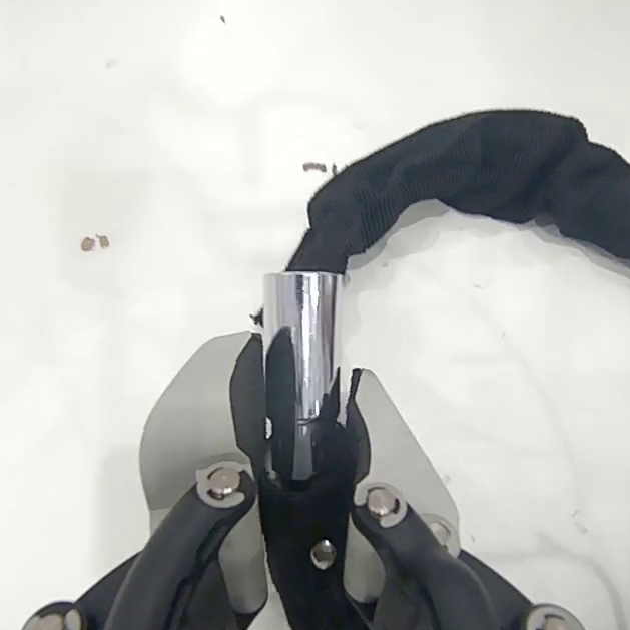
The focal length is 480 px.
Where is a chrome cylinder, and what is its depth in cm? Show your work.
Pixel: (298, 319)
Edge pixels: (301, 272), (305, 480)
Span in the image = √((305 - 301)² + (480 - 272)²) = 208 px
Actual span ≈ 5.0 cm
Distance = focal length · actual span / span in the image = 480 · 5.0 / 208 = 11.5 cm
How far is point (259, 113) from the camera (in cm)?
17.0
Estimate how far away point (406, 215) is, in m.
0.161
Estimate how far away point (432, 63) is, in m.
0.177
